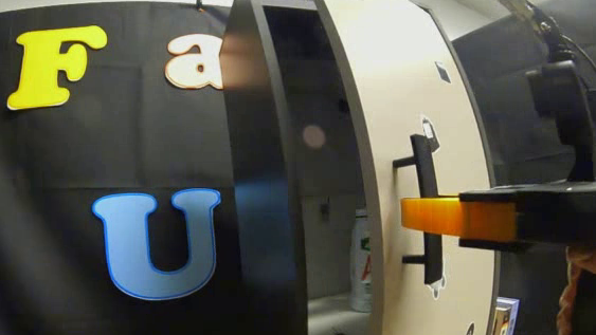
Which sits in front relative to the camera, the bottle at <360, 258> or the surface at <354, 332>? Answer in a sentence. Looking at the bottle at <360, 258> and the surface at <354, 332>, what sits nearer the lens is the surface at <354, 332>.
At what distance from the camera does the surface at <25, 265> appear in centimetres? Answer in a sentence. The distance between the lens and the surface at <25, 265> is 55.9 cm.
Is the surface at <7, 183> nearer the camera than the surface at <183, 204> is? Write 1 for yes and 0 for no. 1
